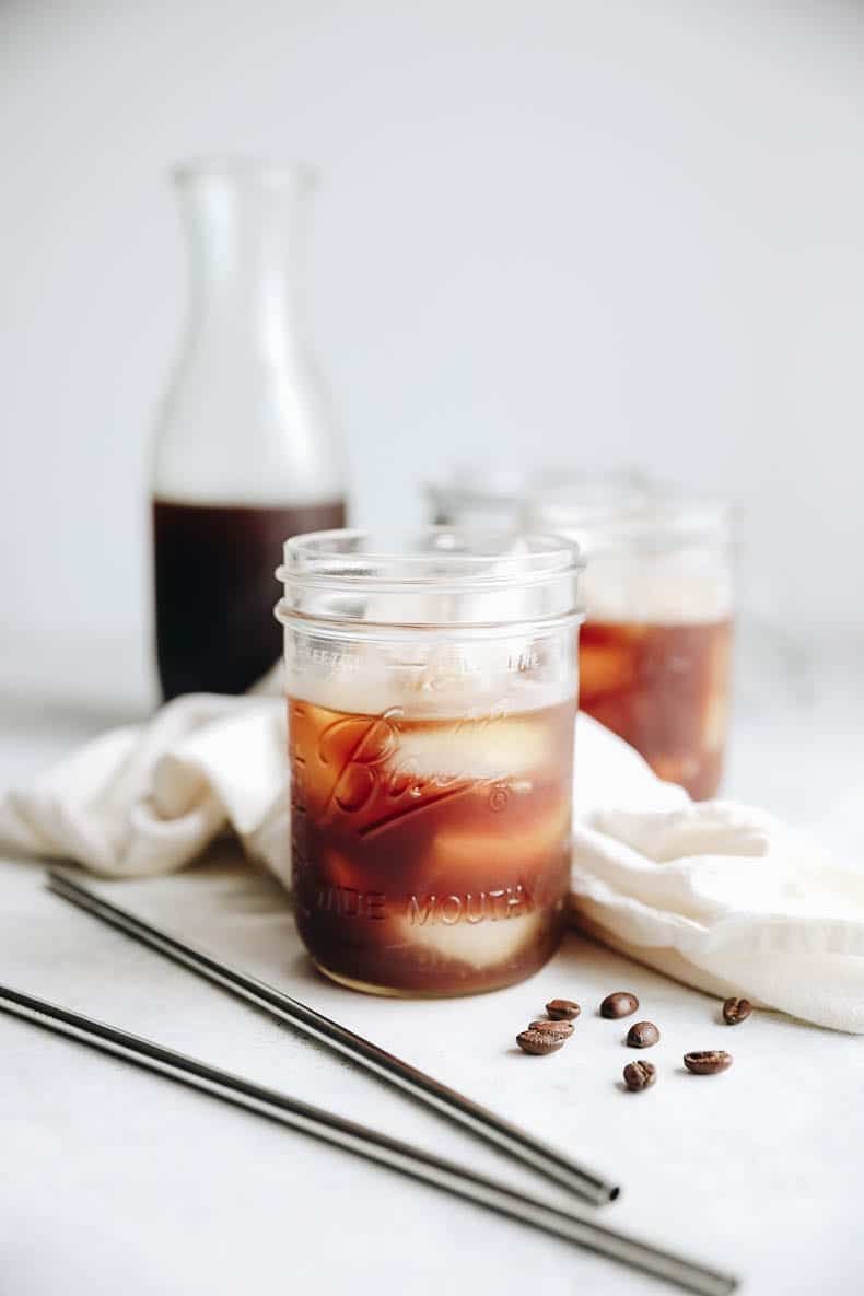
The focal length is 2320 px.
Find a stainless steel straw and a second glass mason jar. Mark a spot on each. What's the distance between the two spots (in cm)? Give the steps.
Stainless steel straw: at (348, 1043), depth ≈ 62.6 cm
Second glass mason jar: at (429, 754), depth ≈ 64.2 cm
Gap across the image ≈ 8.1 cm
Depth gap = 64.2 − 62.6 = 1.6 cm
Total distance = √(gap across the image² + depth gap²) = √(8.1² + 1.6²) = 8.3 cm
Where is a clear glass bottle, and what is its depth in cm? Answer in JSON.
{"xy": [237, 433], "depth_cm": 92.4}
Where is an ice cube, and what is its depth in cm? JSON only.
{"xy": [473, 938], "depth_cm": 65.6}
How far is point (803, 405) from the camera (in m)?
1.184
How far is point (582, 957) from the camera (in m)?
0.702
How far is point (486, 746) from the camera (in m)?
0.647
